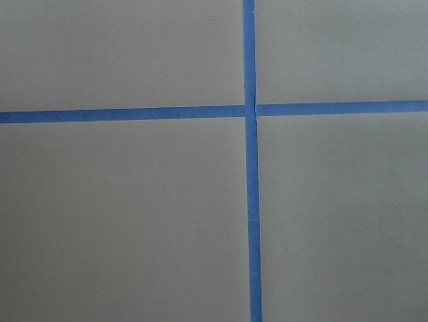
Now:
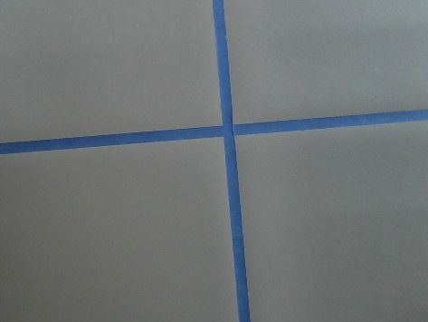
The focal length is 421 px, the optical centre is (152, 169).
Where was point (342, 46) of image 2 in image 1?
[374, 28]
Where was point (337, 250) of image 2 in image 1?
[355, 240]
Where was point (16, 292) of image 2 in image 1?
[22, 267]
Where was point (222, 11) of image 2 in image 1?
out of view
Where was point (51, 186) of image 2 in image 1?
[62, 159]
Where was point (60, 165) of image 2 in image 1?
[72, 138]
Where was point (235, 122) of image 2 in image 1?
[258, 102]
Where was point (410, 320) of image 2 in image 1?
[424, 315]
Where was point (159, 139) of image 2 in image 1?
[178, 116]
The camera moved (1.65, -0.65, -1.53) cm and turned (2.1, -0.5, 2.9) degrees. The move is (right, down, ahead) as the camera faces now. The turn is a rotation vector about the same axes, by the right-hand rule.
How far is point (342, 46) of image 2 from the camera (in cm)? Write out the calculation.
Match in image 1: (374, 28)
Lens distortion: small
With the camera's turn undone = (374, 28) rotated by (-2.1, 0.5, -2.9) degrees = (369, 33)
Parallax in x = 369 − 342 = 27 px
Pixels from centre = 369 − 152 = 217 px
Depth = (focal length × move right − pixels from centre × move ahead) / parallax = (421 × 1.65 − 217 × (-1.53)) / 27 = (694.65 − (-332.01)) / 27 = 1026.66 / 27 = 38.0 cm
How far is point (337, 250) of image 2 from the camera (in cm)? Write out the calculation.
Match in image 1: (355, 240)
Lens distortion: small
With the camera's turn undone = (355, 240) rotated by (-2.1, 0.5, -2.9) degrees = (365, 246)
Parallax in x = 365 − 337 = 28 px
Pixels from centre = 365 − 152 = 213 px
Depth = (focal length × move right − pixels from centre × move ahead) / parallax = (421 × 1.65 − 213 × (-1.53)) / 28 = (694.65 − (-325.89)) / 28 = 1020.54 / 28 = 36.4 cm
